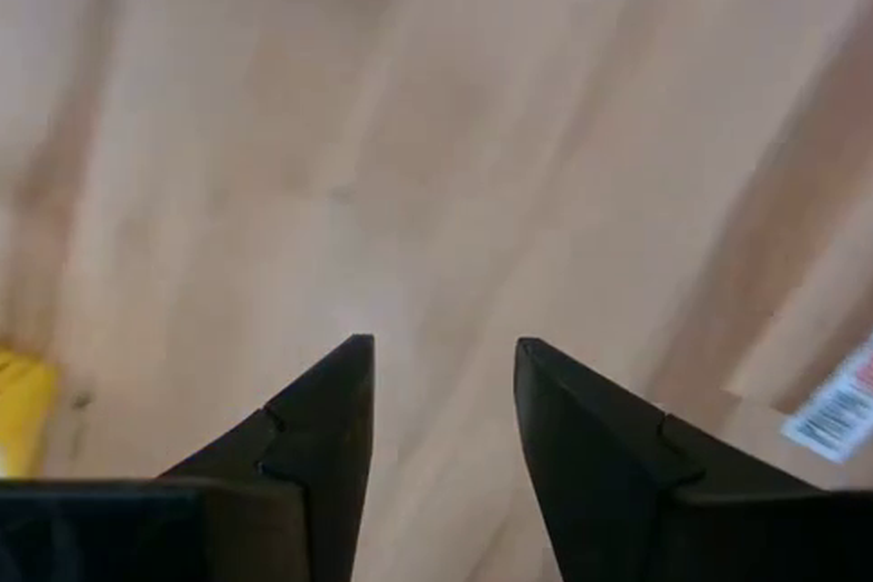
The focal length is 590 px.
How does the arm need to move the fingertips, in the gripper frame, to reach the barcode?
a. 188 millimeters left, 78 millimeters down and 120 millimeters forward
b. 188 millimeters right, 78 millimeters up and 120 millimeters forward
c. 188 millimeters right, 78 millimeters down and 120 millimeters forward
d. 188 millimeters left, 78 millimeters up and 120 millimeters forward
Answer: c
